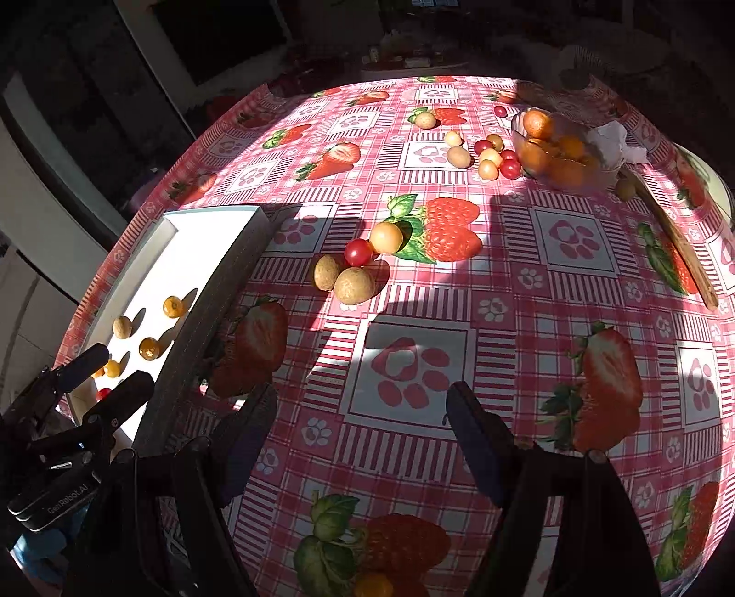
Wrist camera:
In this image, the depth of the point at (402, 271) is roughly 19.9 cm.
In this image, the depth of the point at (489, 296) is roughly 17.3 cm.
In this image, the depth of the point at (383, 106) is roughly 37.4 cm.
